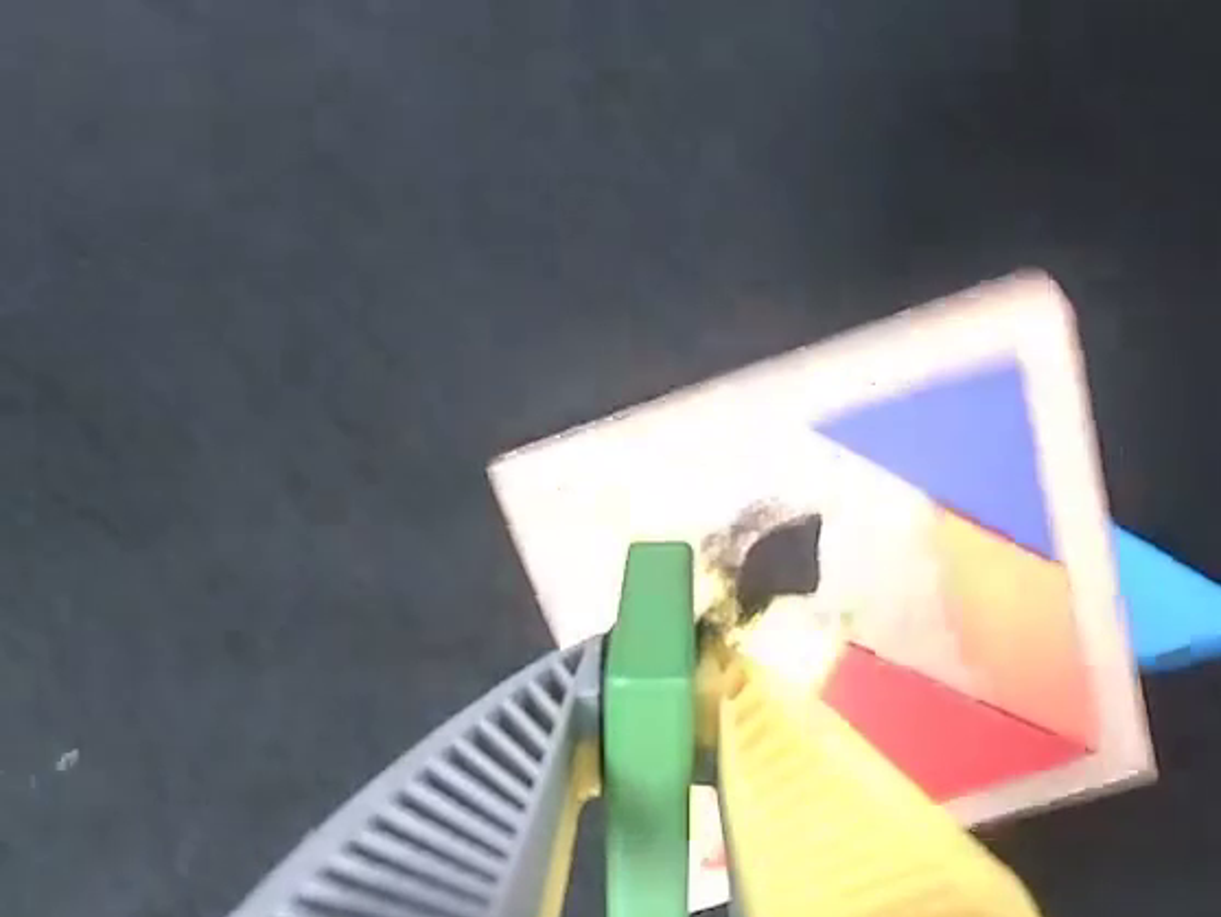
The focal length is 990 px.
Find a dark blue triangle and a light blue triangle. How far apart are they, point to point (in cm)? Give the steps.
Dark blue triangle: pixel (955, 436), depth ≈ 20.6 cm
Light blue triangle: pixel (1189, 622), depth ≈ 21.9 cm
Difference in the image plane ≈ 6.8 cm
Depth difference = 21.9 - 20.6 = 1.3 cm
Distance = sqrt(difference in the image plane^2 + depth difference^2) = sqrt(6.8^2 + 1.3^2) = 6.9 cm
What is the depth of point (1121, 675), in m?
0.223
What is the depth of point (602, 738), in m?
0.117
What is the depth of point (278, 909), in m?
0.081
